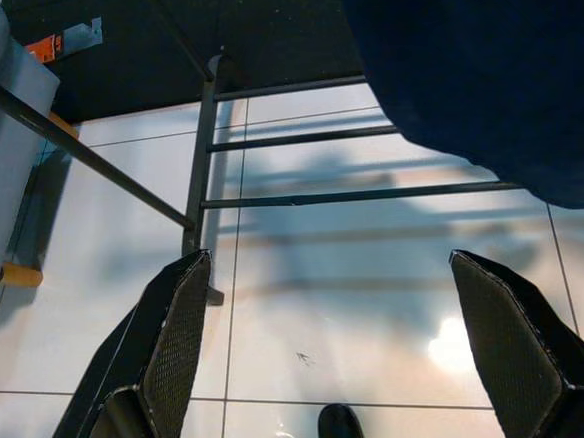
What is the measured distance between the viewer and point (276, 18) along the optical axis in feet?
3.06

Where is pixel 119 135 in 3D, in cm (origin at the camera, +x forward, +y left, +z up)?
(91.7, 39.3, 19.1)

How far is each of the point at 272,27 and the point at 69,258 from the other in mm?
674

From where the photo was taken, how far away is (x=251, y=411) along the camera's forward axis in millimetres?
622

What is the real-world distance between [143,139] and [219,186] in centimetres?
23.1

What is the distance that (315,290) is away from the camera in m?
0.67

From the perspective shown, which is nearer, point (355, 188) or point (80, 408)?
point (80, 408)

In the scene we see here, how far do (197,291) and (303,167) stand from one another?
0.69 meters

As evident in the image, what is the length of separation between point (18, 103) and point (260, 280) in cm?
43.7

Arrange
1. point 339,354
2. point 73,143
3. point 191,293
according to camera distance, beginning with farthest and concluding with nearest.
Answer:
point 339,354 → point 73,143 → point 191,293

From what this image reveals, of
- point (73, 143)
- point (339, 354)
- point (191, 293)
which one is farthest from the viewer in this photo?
point (339, 354)

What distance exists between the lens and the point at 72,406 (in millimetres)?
70

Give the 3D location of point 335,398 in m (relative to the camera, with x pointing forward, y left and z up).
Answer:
(0.600, -0.066, -0.267)

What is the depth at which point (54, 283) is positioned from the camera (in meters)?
0.81

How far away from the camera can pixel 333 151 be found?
0.77 meters

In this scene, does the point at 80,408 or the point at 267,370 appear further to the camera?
the point at 267,370

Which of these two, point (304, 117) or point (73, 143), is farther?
point (304, 117)

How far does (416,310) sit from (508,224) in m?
0.20

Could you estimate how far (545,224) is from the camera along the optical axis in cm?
61.3

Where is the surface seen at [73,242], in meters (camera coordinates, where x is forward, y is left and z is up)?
(0.834, 0.450, -0.048)

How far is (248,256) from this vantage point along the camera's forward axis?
28.61 inches

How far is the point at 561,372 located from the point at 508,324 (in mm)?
16

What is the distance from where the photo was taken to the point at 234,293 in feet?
2.32
